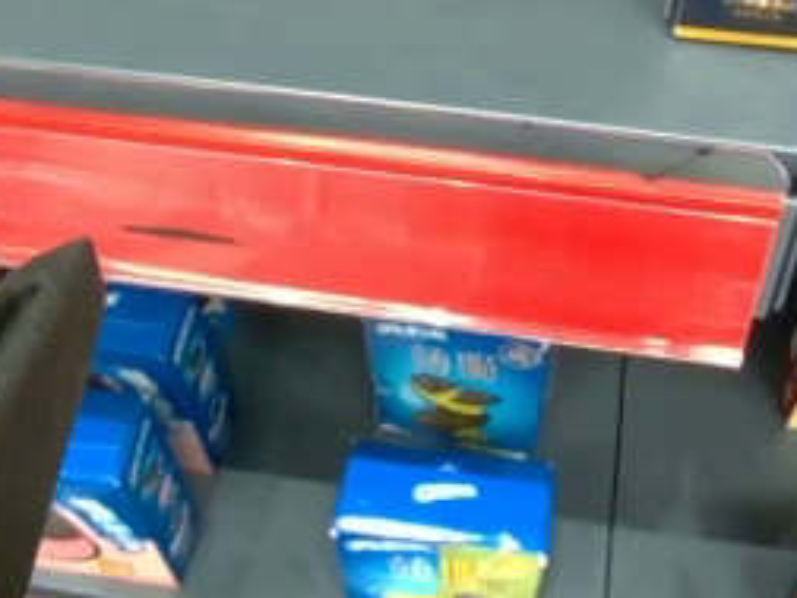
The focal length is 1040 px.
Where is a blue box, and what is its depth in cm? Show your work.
Pixel: (441, 529)
Edges: (333, 526), (546, 556)
Apparent size = √((546 - 333)² + (556 - 526)²) = 215 px
True size ≈ 9.9 cm
Depth = focal length × true size / apparent size = 1040 × 9.9 / 215 = 47.9 cm
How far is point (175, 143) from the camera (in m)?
0.220
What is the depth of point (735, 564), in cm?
58.2
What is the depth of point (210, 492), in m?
0.616
